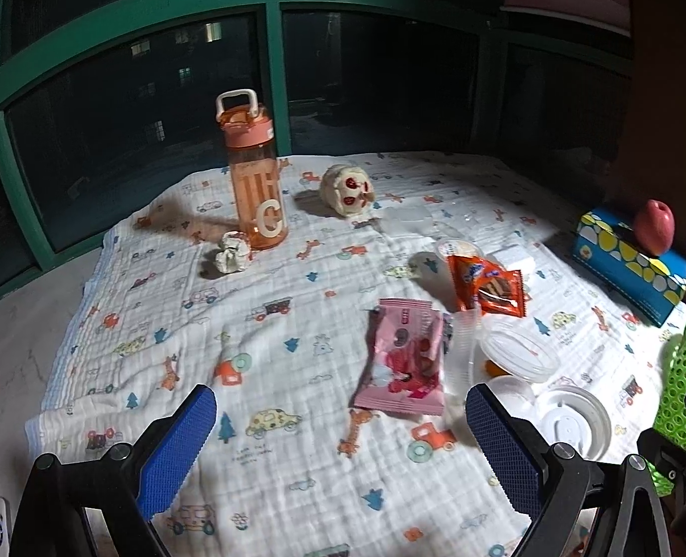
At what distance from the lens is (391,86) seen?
639 millimetres

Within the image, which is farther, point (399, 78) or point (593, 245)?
point (399, 78)

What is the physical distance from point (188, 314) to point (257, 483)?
9.08 inches

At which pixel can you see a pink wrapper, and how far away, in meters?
[404, 356], 0.288 meters

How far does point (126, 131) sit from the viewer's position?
1.487 feet

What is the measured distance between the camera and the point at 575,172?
1.969 feet

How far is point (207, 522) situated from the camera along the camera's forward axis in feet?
0.554

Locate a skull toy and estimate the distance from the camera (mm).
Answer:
(347, 191), 485 mm

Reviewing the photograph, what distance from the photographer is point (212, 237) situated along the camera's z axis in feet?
1.612

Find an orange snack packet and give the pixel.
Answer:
(487, 286)

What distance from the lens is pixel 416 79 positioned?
64.9 centimetres

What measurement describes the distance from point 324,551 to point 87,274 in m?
0.594

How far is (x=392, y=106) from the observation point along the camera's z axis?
0.676m

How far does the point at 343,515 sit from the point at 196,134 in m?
0.659

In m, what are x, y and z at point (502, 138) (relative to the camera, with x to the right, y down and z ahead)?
(0.491, -0.439, 0.792)

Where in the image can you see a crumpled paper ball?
[234, 256]

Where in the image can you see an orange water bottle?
(256, 176)

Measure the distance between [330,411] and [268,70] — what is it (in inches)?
23.44

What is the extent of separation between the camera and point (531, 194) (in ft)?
2.083

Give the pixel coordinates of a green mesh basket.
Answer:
(675, 409)

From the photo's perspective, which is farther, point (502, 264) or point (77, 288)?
point (77, 288)

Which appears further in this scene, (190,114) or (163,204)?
(163,204)

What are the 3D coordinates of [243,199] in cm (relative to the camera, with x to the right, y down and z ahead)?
(-13.7, -11.2, 40.6)
